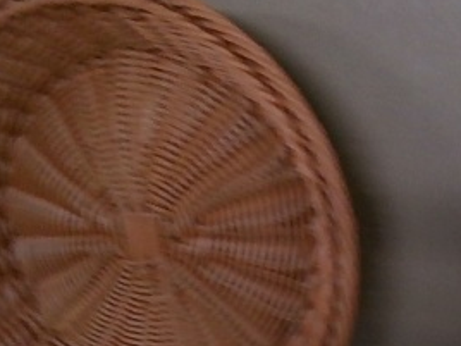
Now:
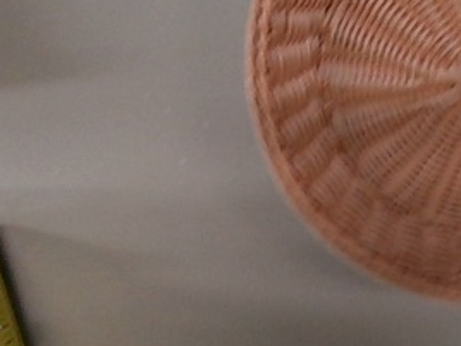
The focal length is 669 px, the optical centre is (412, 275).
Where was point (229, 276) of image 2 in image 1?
out of view
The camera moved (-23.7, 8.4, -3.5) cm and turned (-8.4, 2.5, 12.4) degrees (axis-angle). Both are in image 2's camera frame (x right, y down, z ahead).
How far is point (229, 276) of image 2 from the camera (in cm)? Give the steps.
In image 1: out of view, so can't triangulate
Estimated depth ≈ 53.9 cm
